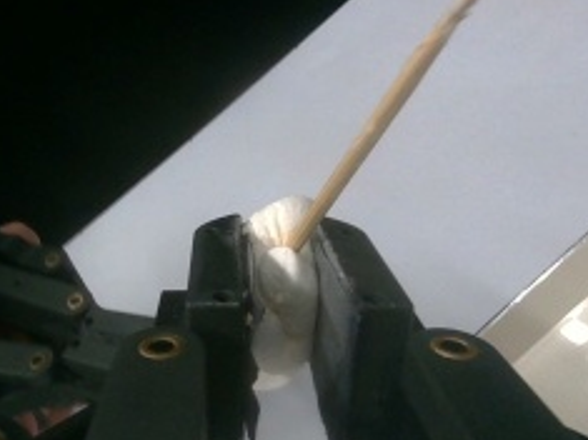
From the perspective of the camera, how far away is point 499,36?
1.161 feet

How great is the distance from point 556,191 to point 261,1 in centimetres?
87.0

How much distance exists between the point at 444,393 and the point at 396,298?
0.017m

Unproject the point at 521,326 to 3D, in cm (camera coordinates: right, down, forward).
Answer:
(8.1, 3.8, 20.6)

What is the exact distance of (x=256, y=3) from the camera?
39.83 inches

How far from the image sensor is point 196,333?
76 mm

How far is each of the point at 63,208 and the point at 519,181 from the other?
3.185 ft

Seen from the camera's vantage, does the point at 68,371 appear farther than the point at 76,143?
No

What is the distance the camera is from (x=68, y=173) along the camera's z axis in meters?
1.023

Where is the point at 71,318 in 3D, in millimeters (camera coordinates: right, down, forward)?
(-79, 35, 183)

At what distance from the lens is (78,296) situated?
18.8 cm

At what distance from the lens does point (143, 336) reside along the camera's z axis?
0.071m

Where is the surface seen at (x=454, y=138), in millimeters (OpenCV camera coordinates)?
(85, -44, 310)

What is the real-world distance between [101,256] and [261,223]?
1.123 feet

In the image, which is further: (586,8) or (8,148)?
(8,148)

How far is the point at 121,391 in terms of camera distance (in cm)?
6.0

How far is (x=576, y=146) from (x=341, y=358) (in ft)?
0.741

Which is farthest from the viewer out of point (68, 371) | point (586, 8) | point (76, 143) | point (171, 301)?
point (76, 143)

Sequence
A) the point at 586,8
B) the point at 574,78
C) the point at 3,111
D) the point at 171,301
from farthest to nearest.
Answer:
the point at 3,111, the point at 586,8, the point at 574,78, the point at 171,301

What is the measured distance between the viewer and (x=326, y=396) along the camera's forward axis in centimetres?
9.0

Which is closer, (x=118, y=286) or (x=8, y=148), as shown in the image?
(x=118, y=286)

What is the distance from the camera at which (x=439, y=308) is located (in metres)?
0.241
